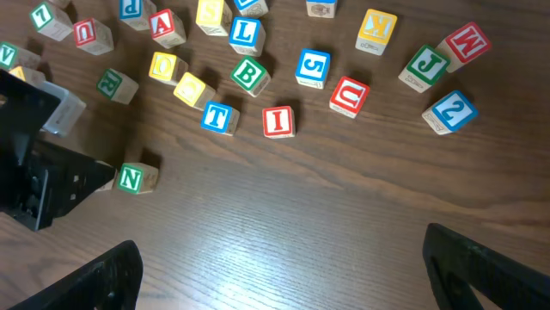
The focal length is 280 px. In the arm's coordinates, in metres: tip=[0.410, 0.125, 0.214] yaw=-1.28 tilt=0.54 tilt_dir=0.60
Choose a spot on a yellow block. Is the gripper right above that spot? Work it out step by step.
Yellow block: at (379, 21)
Spot straight below the gripper: (309, 201)
Offset right in the picture ≈ 0.073 m
Offset up in the picture ≈ 0.178 m
Picture right, in the arm's axes = (cos(yaw), sin(yaw)) = (cos(-1.28), sin(-1.28)) = (0.287, -0.958)
Picture up, in the arm's axes = (-sin(yaw), cos(yaw)) = (0.958, 0.287)
Move = offset right × picture right + offset up × picture up = 0.073 × (0.287, -0.958) + 0.178 × (0.958, 0.287) = (0.191, -0.019) m
Goal = tip + move = (0.410, 0.125) + (0.191, -0.019) = (0.601, 0.106) m
Length of the move = √(0.191² + (-0.019)²) = 0.192 m
Lined up (within 0.02 m)? 0.192 ≥ 0.02, so no
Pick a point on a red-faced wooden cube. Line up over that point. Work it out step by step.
Red-faced wooden cube: at (92, 33)
Spot straight below the gripper: (309, 201)
Offset right in the picture ≈ -0.259 m
Offset up in the picture ≈ 0.200 m
Picture right, in the arm's axes = (cos(yaw), sin(yaw)) = (cos(-1.28), sin(-1.28)) = (0.287, -0.958)
Picture up, in the arm's axes = (-sin(yaw), cos(yaw)) = (0.958, 0.287)
Move = offset right × picture right + offset up × picture up = -0.259 × (0.287, -0.958) + 0.200 × (0.958, 0.287) = (0.117, 0.306) m
Goal = tip + move = (0.410, 0.125) + (0.117, 0.306) = (0.527, 0.431) m
Length of the move = √(0.117² + 0.306²) = 0.328 m
Already lined up (within 0.02 m)? 0.328 ≥ 0.02, so no
